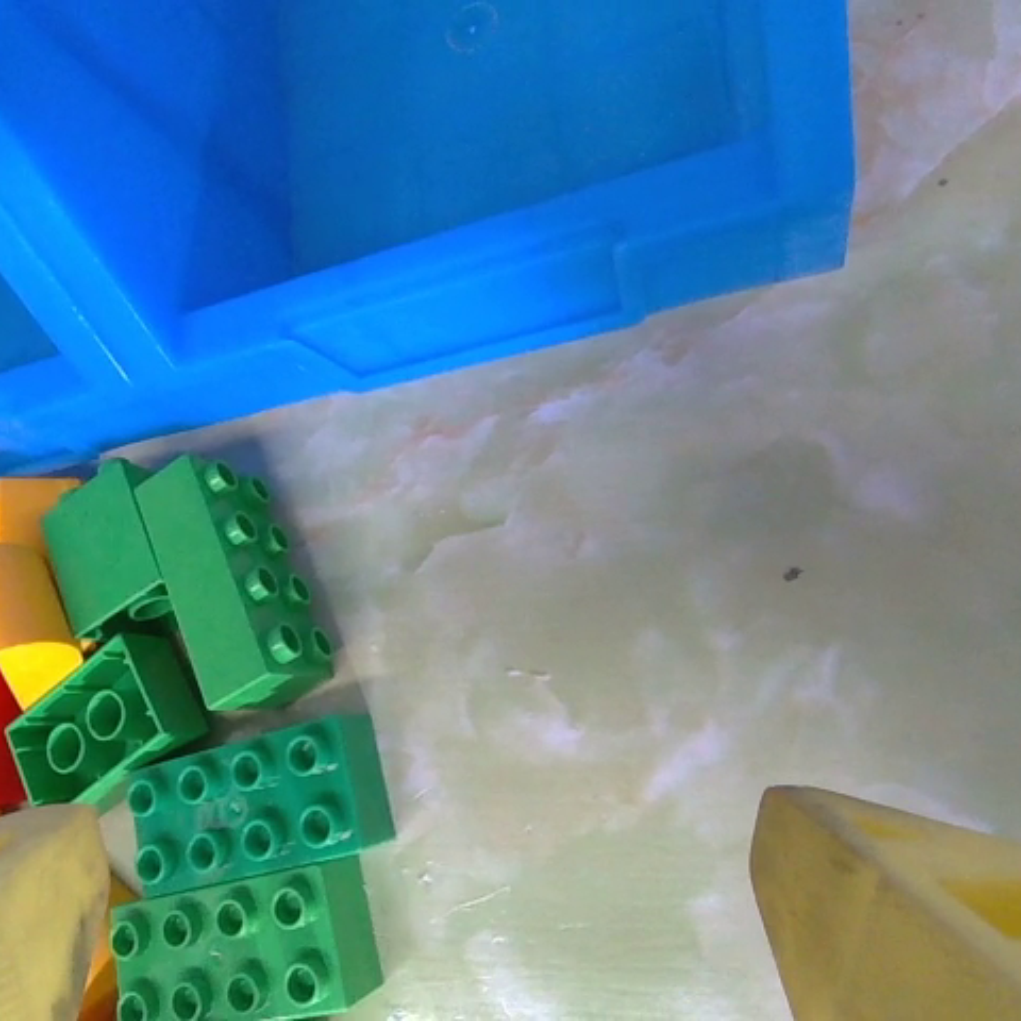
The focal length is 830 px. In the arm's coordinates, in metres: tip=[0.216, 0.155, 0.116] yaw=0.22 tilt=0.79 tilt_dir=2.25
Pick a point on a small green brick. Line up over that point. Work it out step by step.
Small green brick: pixel (275, 945)
Where the gripper would land: (623, 778)
Offset right in the image ~ -0.078 m
Offset up in the image ~ -0.036 m
Image right, in the arm's axes = (cos(yaw), sin(yaw)) = (cos(0.22), sin(0.22)) = (0.976, 0.218)
Image up, in the arm's axes = (-sin(yaw), cos(yaw)) = (-0.218, 0.976)
Move = offset right * image right + offset up * image up = -0.078 * (0.976, 0.218) + (-0.036) * (-0.218, 0.976) = (-0.068, -0.052) m
New position = tip + move = (0.216, 0.155) + (-0.068, -0.052) = (0.148, 0.103) m
Length of the move = sqrt((-0.068)**2 + (-0.052)**2) = 0.086 m
Lined up before the move (within 0.02 m)? 0.086 >= 0.02, so no
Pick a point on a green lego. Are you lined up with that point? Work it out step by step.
Green lego: pixel (124, 711)
Where the gripper would land: (623, 778)
Offset right in the image ~ -0.122 m
Offset up in the image ~ 0.018 m
Image right, in the arm's axes = (cos(yaw), sin(yaw)) = (cos(0.22), sin(0.22)) = (0.976, 0.218)
Image up, in the arm's axes = (-sin(yaw), cos(yaw)) = (-0.218, 0.976)
Move = offset right * image right + offset up * image up = -0.122 * (0.976, 0.218) + 0.018 * (-0.218, 0.976) = (-0.123, -0.009) m
New position = tip + move = (0.216, 0.155) + (-0.123, -0.009) = (0.093, 0.146) m
Length of the move = sqrt((-0.123)**2 + (-0.009)**2) = 0.123 m
Lined up (within 0.02 m)? 0.123 >= 0.02, so no
